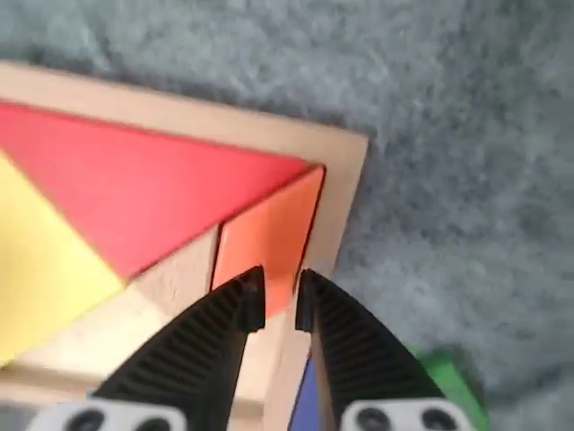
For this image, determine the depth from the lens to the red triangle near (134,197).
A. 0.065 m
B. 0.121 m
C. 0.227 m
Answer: B. 0.121 m
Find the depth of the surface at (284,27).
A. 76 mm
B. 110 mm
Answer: B. 110 mm
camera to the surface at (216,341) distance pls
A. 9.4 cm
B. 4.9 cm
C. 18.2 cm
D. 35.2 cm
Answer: A. 9.4 cm
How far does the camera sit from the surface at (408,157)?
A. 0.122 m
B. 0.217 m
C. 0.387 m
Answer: A. 0.122 m
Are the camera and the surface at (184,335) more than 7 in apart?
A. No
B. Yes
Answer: A. No
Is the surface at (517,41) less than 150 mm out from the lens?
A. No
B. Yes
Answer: B. Yes
